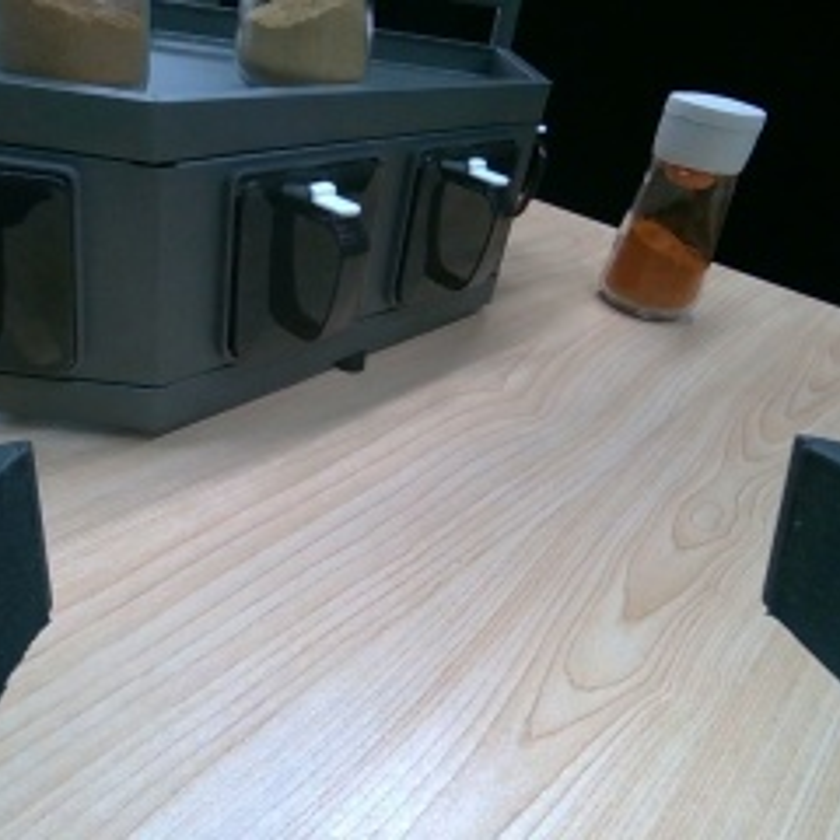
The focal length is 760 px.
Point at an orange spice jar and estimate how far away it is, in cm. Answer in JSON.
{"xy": [712, 127], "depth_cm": 51.4}
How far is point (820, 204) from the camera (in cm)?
83.9
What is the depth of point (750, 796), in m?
0.24
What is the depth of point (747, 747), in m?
0.25
